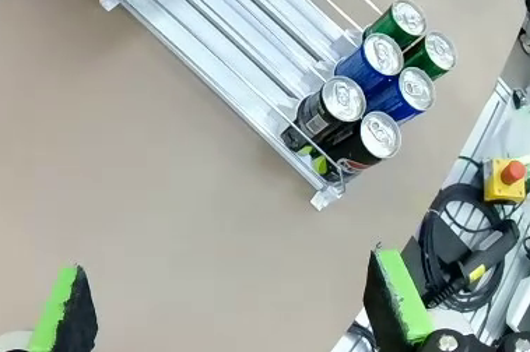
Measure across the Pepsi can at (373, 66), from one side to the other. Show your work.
Actual span ≈ 5.1 cm
Edge pixels: (356, 49), (389, 82)
Span in pixels = √((389 - 356)² + (82 - 49)²) = 47 px
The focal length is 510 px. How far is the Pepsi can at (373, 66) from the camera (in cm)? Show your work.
Distance from the camera = focal length × actual span / span in pixels = 510 × 5.1 / 47 = 55.3 cm
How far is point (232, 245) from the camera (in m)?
0.56
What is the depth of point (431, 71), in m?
0.56
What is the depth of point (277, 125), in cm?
61.9
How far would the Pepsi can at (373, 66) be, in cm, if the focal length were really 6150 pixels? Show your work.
Distance from the camera = focal length × actual span / span in pixels = 6150 × 5.1 / 47 = 667.3 cm
